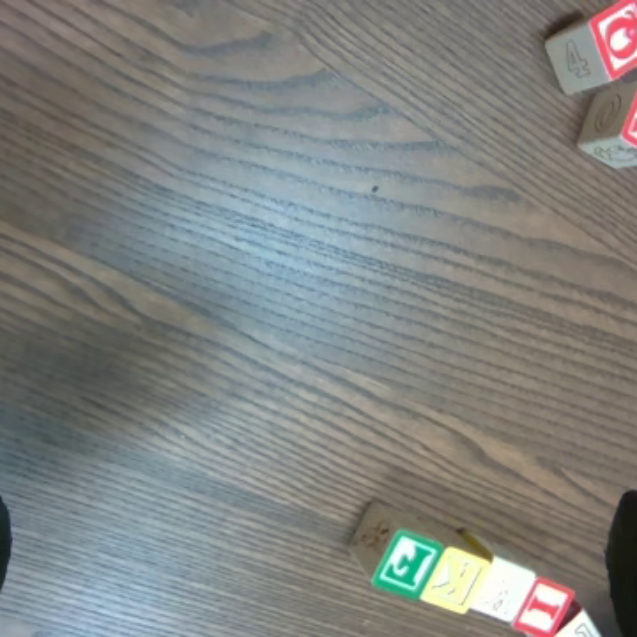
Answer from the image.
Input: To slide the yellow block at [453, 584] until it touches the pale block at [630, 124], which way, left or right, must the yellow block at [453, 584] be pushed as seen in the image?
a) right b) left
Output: a) right
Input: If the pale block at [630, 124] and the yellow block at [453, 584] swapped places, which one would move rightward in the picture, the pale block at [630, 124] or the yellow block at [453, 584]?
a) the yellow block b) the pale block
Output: a) the yellow block
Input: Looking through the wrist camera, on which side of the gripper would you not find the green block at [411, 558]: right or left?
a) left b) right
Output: a) left
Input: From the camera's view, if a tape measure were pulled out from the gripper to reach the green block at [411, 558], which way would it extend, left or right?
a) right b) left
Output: a) right
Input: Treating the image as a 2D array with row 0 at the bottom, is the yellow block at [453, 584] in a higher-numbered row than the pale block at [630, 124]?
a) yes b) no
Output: b) no
